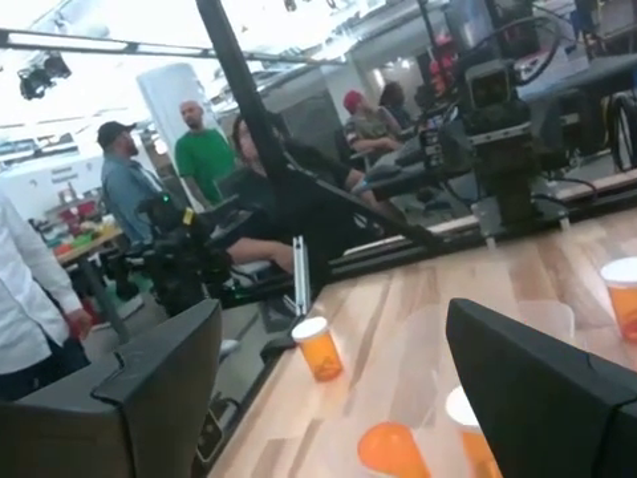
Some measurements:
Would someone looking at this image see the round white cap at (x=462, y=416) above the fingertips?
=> No.
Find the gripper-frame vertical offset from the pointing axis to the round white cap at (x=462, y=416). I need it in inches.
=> You'd move 5.8 in down.
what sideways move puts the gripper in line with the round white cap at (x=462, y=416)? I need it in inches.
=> 3.8 in to the right.
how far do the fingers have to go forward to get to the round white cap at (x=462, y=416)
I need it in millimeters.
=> Something like 126 mm.
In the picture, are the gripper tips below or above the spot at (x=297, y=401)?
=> The gripper tips appear above the spot at (x=297, y=401) in the picture.
